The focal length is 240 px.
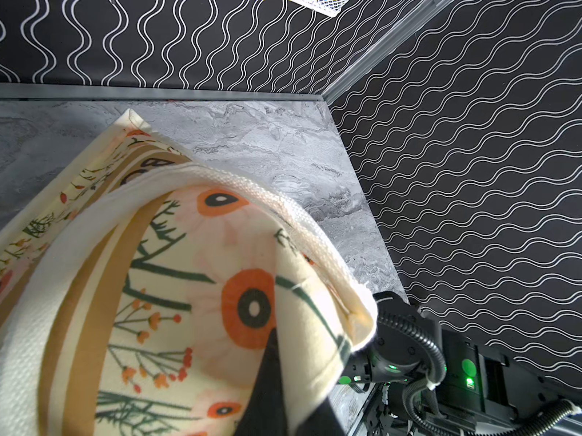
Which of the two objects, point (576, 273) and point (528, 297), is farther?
point (528, 297)

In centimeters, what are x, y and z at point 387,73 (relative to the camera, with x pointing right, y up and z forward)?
(28.0, 39.4, 69.2)

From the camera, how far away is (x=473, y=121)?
1.920 ft

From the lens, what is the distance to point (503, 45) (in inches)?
20.23

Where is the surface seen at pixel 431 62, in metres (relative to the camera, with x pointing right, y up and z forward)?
(0.363, 0.376, 0.611)

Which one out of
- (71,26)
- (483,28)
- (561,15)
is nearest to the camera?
(71,26)

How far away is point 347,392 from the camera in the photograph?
463 millimetres

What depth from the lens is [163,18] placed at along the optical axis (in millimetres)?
353

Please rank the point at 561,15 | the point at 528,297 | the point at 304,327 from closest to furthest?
the point at 304,327
the point at 561,15
the point at 528,297

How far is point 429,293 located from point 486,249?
0.215 meters

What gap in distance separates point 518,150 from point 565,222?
0.565 feet

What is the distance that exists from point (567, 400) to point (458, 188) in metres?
0.485

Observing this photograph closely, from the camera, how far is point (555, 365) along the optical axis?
0.605 m

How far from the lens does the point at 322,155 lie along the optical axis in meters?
0.700

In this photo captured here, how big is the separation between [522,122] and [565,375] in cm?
57.8

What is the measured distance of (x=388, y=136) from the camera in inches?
29.04

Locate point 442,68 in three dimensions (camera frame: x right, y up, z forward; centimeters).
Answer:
(38.3, 35.6, 59.9)

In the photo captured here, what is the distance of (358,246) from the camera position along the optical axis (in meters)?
0.694

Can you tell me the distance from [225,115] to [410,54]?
1.707ft

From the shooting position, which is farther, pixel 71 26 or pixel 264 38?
pixel 264 38

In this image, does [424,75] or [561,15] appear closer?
[561,15]

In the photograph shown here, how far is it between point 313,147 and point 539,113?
499 mm

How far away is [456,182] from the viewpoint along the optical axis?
0.645 meters
